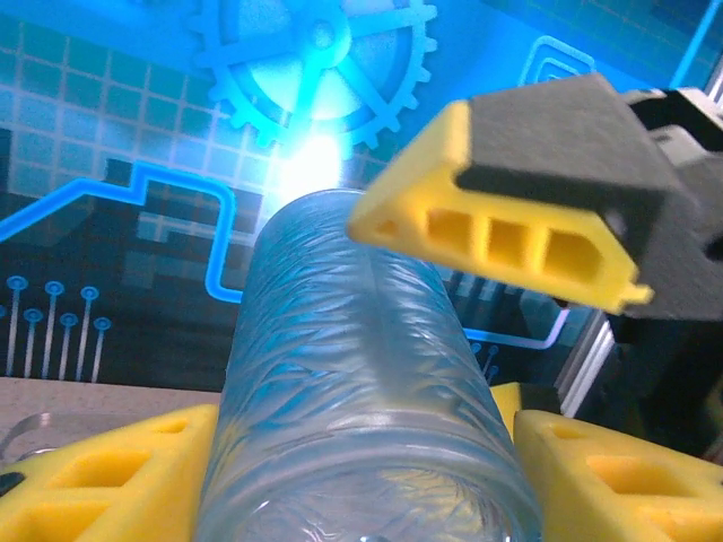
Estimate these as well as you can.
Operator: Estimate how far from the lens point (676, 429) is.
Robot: Approximately 0.116 m.
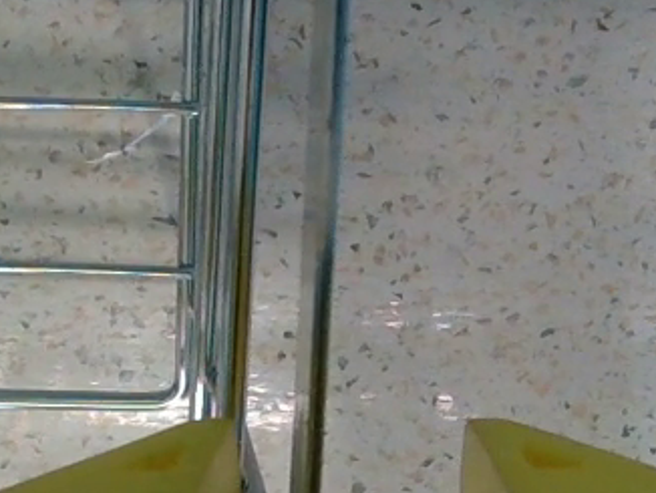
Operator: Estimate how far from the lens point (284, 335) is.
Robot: Approximately 0.182 m.
